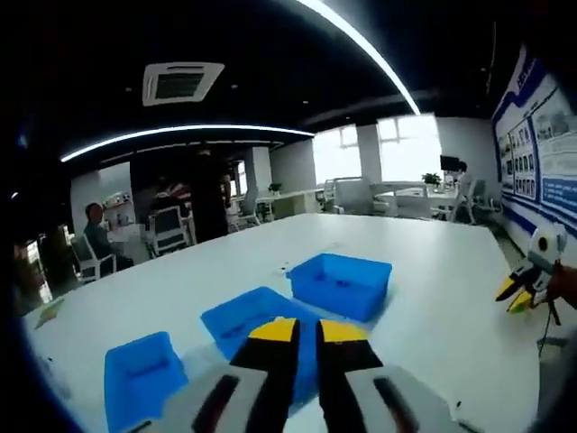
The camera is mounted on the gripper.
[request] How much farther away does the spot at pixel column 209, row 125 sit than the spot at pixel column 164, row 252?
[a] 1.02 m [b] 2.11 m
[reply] a
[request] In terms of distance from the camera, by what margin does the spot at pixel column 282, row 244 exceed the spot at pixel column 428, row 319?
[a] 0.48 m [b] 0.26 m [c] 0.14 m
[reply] a
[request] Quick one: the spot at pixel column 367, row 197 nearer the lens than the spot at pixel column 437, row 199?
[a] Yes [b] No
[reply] b
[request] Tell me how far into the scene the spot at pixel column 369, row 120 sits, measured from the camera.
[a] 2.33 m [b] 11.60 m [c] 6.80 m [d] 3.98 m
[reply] d
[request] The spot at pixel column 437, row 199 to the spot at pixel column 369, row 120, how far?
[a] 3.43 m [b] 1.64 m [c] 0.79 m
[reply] a
